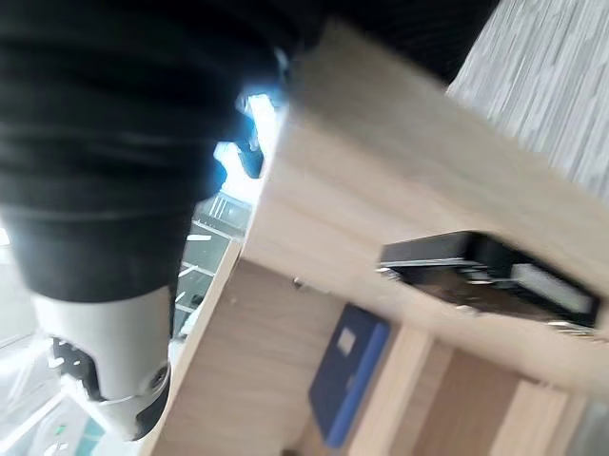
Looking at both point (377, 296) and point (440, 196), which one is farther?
point (377, 296)

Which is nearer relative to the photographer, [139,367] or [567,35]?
[139,367]

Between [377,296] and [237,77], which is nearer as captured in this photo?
[237,77]

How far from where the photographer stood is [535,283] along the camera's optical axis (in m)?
0.07

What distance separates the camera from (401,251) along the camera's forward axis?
10.6 centimetres

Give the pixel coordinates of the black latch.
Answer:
(485, 275)

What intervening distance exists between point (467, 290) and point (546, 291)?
0.060 feet

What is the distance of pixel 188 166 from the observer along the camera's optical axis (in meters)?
0.10

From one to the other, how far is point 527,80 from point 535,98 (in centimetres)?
13.3

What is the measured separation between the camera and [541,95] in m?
1.04

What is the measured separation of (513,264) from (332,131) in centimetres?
5.6

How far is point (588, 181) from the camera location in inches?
30.70

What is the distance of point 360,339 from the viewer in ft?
2.13

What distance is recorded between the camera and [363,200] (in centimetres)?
10.4

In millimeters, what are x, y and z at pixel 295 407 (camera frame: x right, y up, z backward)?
(13, -429, -783)

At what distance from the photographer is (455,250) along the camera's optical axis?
3.05 inches

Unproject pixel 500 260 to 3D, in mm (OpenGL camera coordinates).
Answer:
(51, -4, -74)
